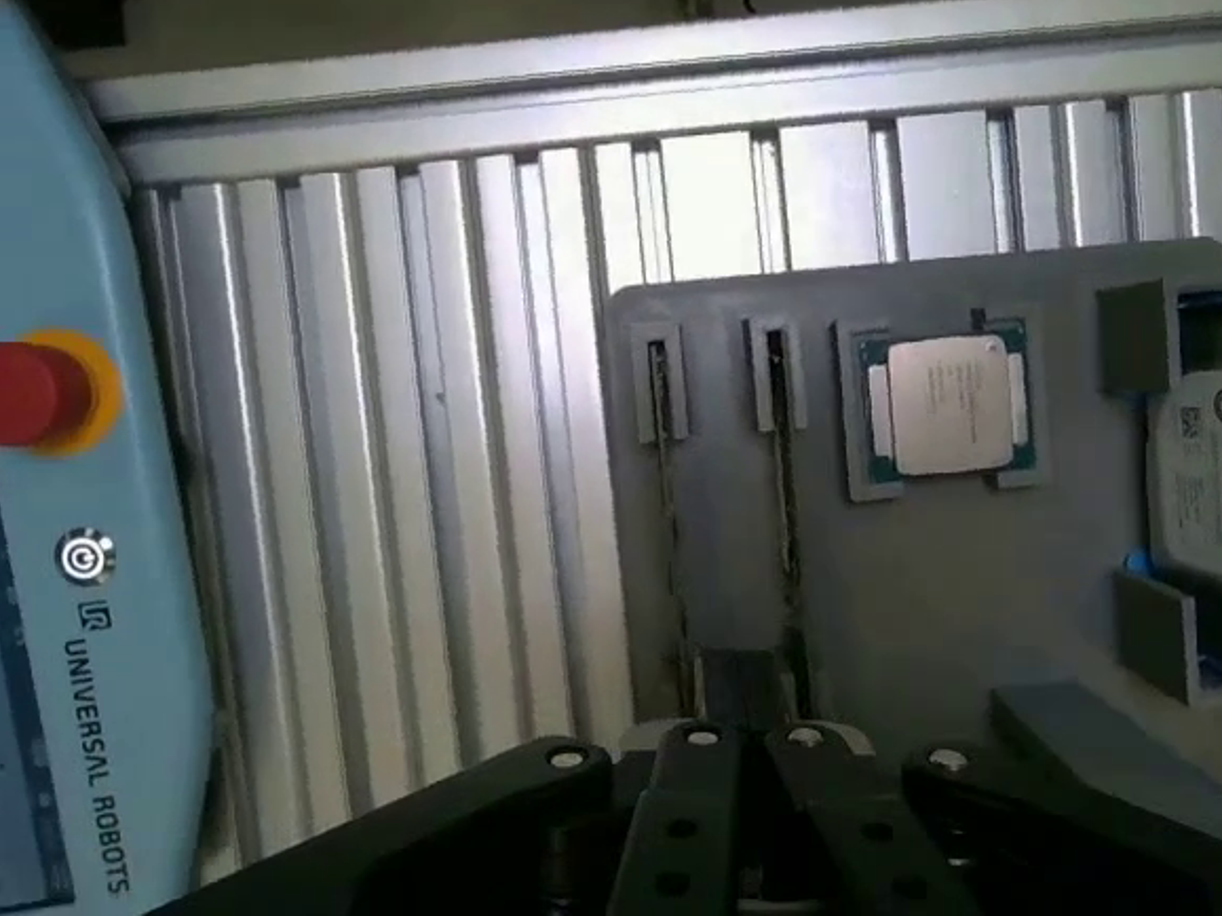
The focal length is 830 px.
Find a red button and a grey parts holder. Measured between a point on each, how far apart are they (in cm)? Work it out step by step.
Red button: pixel (43, 383), depth ~ 22.2 cm
Grey parts holder: pixel (952, 589), depth ~ 27.5 cm
Offset in the image plane ~ 27.2 cm
Depth offset = 27.5 - 22.2 = 5.3 cm
Distance = sqrt(offset in the image plane**2 + depth offset**2) = sqrt(27.2**2 + 5.3**2) = 27.7 cm
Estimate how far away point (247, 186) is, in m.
0.28
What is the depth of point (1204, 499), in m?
0.24
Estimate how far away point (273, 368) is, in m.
0.28
